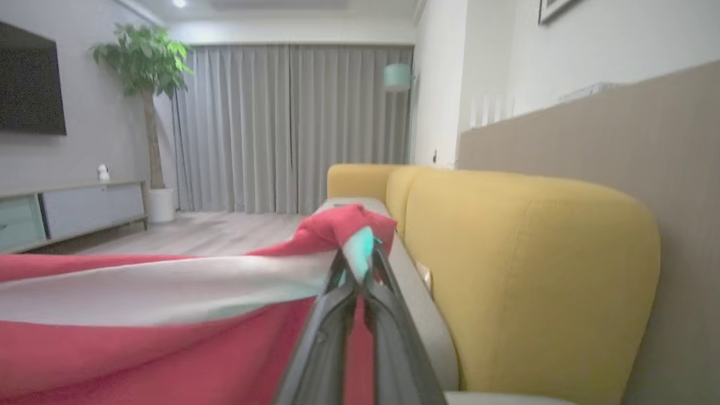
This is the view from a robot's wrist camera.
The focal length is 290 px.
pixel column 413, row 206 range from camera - 1.39 m
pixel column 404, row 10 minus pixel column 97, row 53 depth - 0.80 m
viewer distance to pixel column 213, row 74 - 3.70 m
